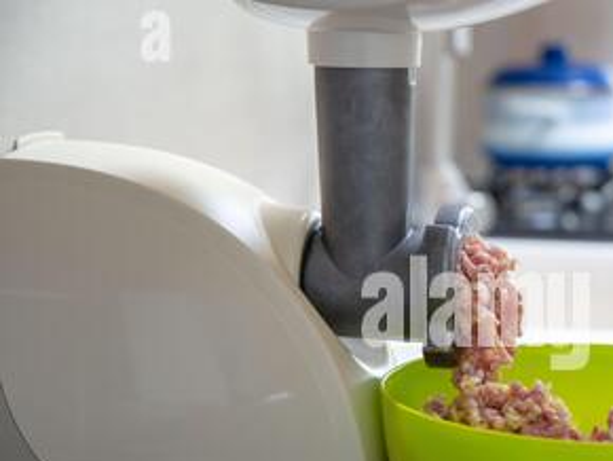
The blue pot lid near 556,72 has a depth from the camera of 3.05 m.
